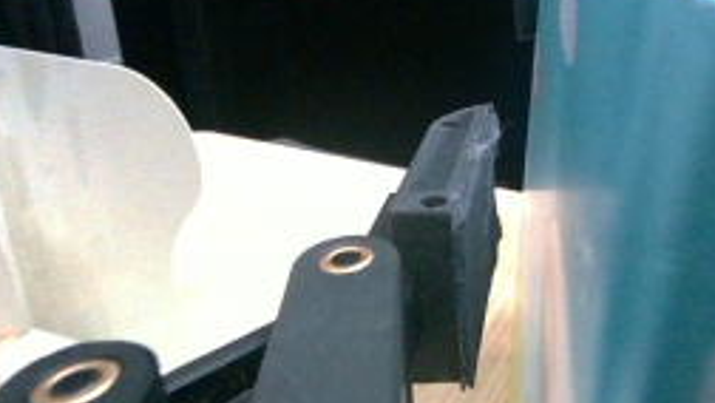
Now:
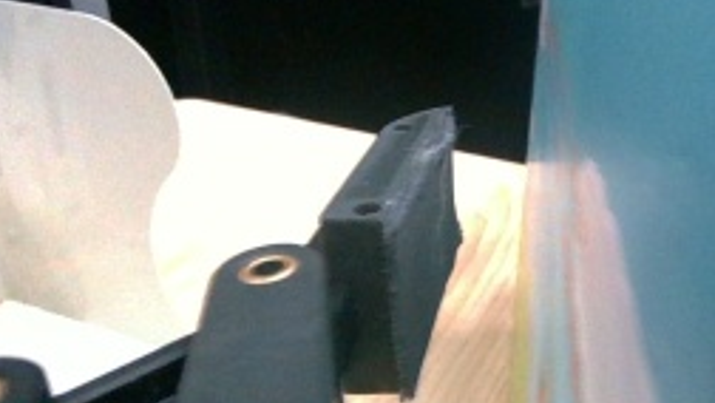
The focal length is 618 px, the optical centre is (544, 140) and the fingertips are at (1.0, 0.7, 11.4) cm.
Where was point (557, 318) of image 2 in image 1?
[543, 341]
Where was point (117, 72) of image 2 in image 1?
[141, 115]
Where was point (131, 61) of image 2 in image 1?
[155, 104]
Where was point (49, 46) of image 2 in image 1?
[78, 94]
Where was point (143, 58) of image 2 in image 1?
[165, 102]
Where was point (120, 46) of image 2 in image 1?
[144, 92]
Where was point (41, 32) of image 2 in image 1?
[70, 81]
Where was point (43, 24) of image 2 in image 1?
[73, 73]
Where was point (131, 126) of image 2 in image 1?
[154, 164]
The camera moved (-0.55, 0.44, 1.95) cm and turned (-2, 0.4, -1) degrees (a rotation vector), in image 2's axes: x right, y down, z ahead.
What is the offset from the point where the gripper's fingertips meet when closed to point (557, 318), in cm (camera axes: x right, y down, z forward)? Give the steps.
Match in image 1: (543, 341)
Lens distortion: small
Without the rotation = (543, 341) rotated by (2, -0.4, 1) degrees = (535, 317)
Disparity in x = 535 − 557 = -22 px
Pixels from centre = 535 − 544 = -9 px
Depth = (focal length × move right − pixels from centre × move ahead) / disparity = (618 × (-0.55) − (-9) × 1.95) / (-22) = (-339.9 − (-17.55)) / (-22) = -322.35 / (-22) = 14.7 cm
Right of the camera = (x − centre x) × depth / focal length = (557 − 544) × 14.7 / 618 = 0.3 cm
Down from the camera = (y − centre y) × depth / focal length = (318 − 140) × 14.7 / 618 = 4.2 cm
Offset = (right, down, depth) − fingertips = (0.3, 4.2, 14.7) − (1.0, 0.7, 11.4) = (-0.7, 3.5, 3.3) cm
Would closing now pinch that exact spot? no
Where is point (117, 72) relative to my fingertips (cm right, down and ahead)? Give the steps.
Match in image 1: (141, 115)
Lens distortion: small
Without the rotation = (141, 115) rotated by (2, -0.4, 1) degrees = (135, 86)
Disparity in x = 135 − 117 = 18 px
Pixels from centre = 135 − 544 = -409 px
Depth = (focal length × move right − pixels from centre × move ahead) / disparity = (618 × (-0.55) − (-409) × 1.95) / 18 = (-339.9 − (-797.55)) / 18 = 457.65 / 18 = 25.4 cm
Right of the camera ≈ -17.7 cm
Down from the camera ≈ -2.8 cm
Offset = (right, down, depth) − fingertips = (-17.7, -2.8, 25.4) − (1.0, 0.7, 11.4) = (-18.7, -3.5, 14.0) cm
Would closing now pinch that exact spot? no
